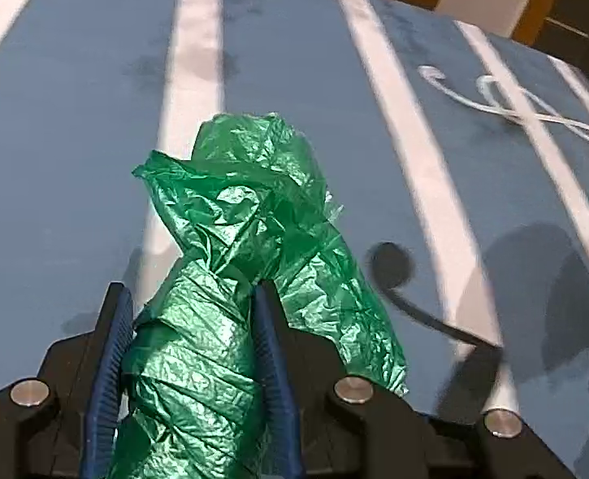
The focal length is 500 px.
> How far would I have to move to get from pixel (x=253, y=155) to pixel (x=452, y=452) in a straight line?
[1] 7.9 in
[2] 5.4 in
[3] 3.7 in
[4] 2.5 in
3
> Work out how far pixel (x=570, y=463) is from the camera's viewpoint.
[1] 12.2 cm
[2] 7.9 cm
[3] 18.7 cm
3
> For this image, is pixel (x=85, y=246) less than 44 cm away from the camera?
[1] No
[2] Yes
2
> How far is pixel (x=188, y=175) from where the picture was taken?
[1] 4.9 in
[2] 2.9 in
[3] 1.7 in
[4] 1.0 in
1
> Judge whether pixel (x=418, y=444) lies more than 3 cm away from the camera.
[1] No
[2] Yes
2
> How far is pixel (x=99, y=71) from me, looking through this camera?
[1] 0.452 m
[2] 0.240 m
2
